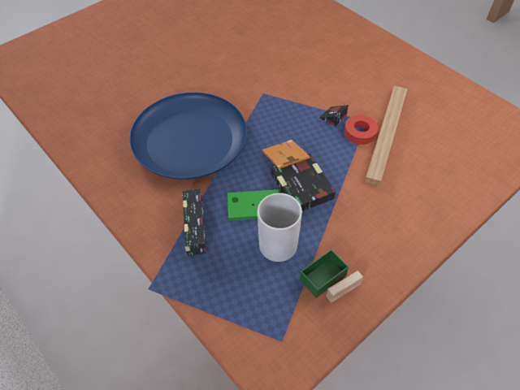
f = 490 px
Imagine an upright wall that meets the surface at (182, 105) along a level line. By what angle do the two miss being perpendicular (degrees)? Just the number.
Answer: 26
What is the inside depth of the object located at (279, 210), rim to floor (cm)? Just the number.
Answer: 10
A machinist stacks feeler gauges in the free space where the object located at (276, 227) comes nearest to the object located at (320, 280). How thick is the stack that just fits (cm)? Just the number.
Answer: 4
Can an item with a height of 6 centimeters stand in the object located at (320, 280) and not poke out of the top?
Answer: no
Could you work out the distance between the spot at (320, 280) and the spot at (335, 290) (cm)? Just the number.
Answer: 4
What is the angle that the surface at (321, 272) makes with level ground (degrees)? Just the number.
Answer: 0
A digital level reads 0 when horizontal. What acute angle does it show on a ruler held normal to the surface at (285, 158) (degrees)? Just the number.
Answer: 69
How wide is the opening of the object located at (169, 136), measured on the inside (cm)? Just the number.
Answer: 23
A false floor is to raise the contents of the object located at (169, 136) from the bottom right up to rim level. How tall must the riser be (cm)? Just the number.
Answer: 2
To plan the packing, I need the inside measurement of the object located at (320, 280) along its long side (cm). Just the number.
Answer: 6
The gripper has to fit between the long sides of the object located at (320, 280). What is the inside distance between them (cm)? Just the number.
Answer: 4
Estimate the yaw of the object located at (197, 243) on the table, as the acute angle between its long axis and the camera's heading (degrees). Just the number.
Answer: 7
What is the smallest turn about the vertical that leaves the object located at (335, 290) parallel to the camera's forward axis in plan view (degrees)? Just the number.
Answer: 59
